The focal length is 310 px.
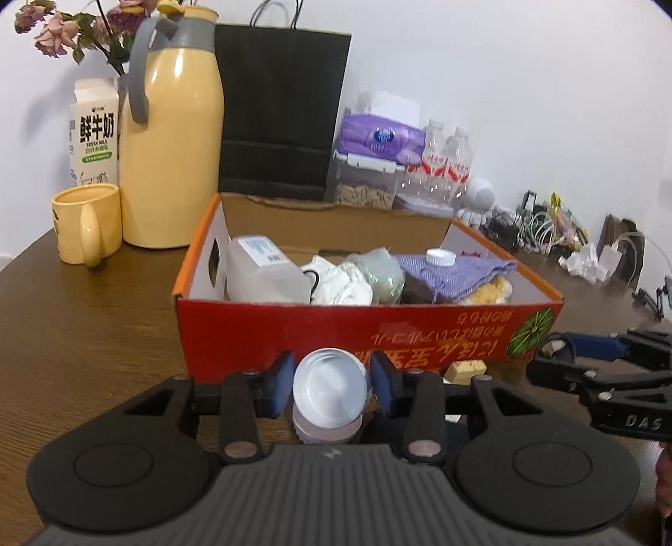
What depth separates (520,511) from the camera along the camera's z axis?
0.117ft

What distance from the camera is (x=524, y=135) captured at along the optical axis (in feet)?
2.071

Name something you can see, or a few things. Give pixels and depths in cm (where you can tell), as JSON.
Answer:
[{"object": "white lid", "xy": [330, 393], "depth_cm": 13.8}, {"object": "white plastic container", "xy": [261, 273], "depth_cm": 21.0}, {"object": "yellow jug", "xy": [177, 160], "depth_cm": 31.3}, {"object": "small beige block", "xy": [466, 370]}, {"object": "red cardboard box", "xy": [261, 332], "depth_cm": 17.6}, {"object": "purple cloth", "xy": [454, 273], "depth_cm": 27.1}]

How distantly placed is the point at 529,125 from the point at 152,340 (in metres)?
0.882

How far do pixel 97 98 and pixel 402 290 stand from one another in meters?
0.496

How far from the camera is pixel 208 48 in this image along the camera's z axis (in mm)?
285

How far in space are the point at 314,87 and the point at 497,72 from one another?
1.550 ft

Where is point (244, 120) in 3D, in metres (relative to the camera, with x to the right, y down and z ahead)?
(-0.140, -0.252, 0.433)

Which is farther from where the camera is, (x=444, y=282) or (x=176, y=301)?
(x=444, y=282)

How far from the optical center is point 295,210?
0.378m

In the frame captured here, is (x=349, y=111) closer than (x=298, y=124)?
No

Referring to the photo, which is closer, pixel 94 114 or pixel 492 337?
pixel 492 337

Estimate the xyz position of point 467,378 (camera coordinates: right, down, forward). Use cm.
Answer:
(10.3, 7.5, 21.9)

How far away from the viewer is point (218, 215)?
31.3 cm

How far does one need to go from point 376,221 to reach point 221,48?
14.62 inches

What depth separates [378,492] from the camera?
4.7cm

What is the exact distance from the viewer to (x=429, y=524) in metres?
0.038

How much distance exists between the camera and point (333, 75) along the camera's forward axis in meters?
0.412
